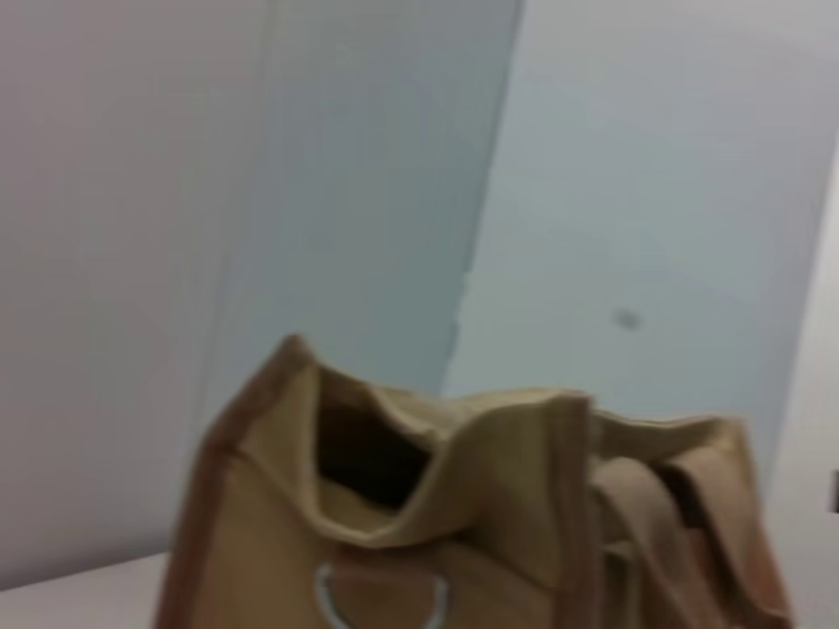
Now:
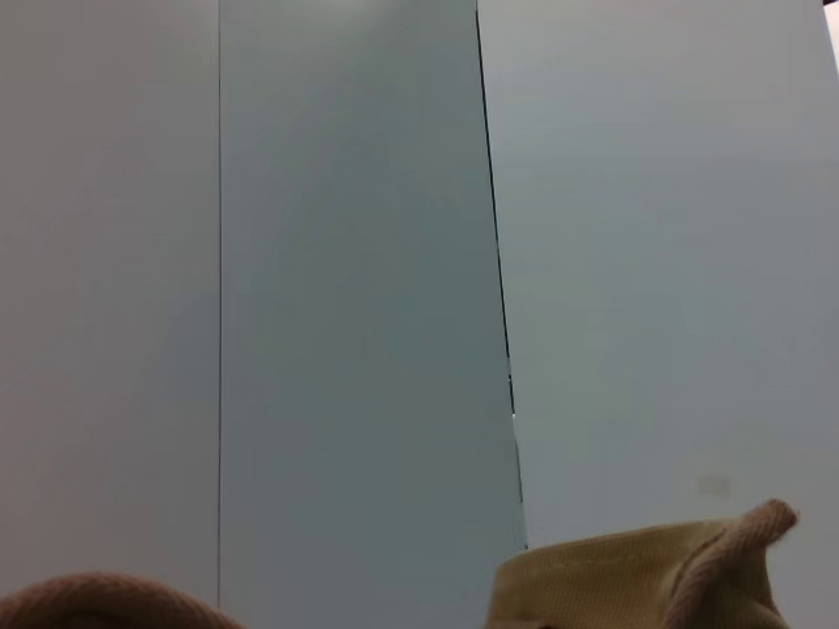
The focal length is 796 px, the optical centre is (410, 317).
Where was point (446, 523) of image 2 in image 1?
[399, 292]
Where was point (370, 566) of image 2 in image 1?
[334, 310]
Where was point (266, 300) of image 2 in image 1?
[310, 53]
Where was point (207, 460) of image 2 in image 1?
[232, 186]
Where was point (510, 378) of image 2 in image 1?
[487, 183]
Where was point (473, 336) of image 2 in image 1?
[469, 136]
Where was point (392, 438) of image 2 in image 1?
[379, 209]
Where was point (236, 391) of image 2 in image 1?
[268, 131]
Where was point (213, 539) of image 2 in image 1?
[223, 254]
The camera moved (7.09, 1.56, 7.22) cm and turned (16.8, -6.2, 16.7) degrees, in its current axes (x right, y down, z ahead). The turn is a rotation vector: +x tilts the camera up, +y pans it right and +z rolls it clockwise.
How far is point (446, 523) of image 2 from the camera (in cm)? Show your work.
In image 1: (399, 292)
Lens distortion: small
With the camera's turn undone = (399, 292) rotated by (-16.8, 6.2, -16.7) degrees = (514, 519)
Disparity in x = 514 - 446 = 68 px
Pixels from centre = 514 - 410 = 104 px
Depth = (focal length * move right - pixels from centre * move ahead) / disparity = (796 * 7.09 - 104 * 7.22) / 68 = (5643.64 - 750.88) / 68 = 4892.76 / 68 = 72.0 cm
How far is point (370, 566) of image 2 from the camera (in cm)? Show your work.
In image 1: (334, 310)
Lens distortion: small
With the camera's turn undone = (334, 310) rotated by (-16.8, 6.2, -16.7) degrees = (455, 557)
Disparity in x = 455 - 370 = 85 px
Pixels from centre = 455 - 410 = 45 px
Depth = (focal length * move right - pixels from centre * move ahead) / disparity = (796 * 7.09 - 45 * 7.22) / 85 = (5643.64 - 324.9) / 85 = 5318.74 / 85 = 62.6 cm
